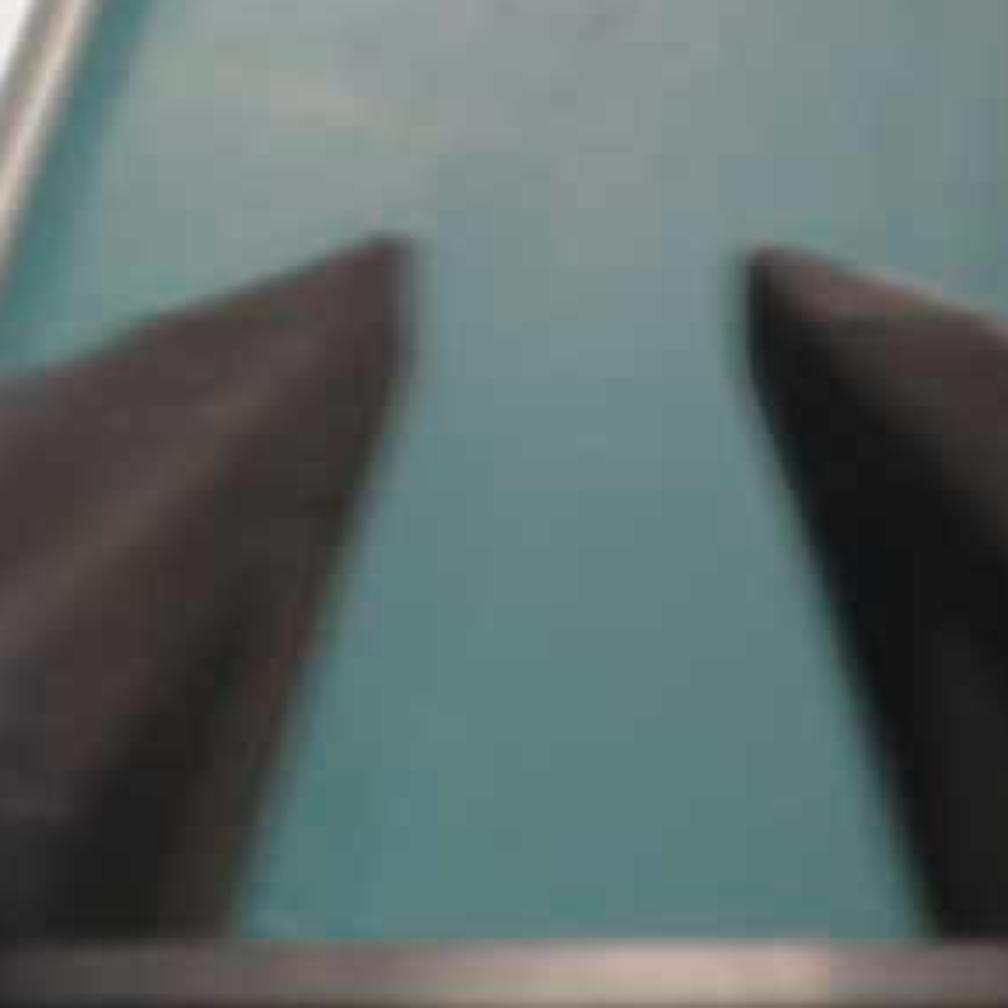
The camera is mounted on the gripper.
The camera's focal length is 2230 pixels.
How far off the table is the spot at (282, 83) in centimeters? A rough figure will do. 0 cm.
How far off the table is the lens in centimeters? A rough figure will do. 25 cm.
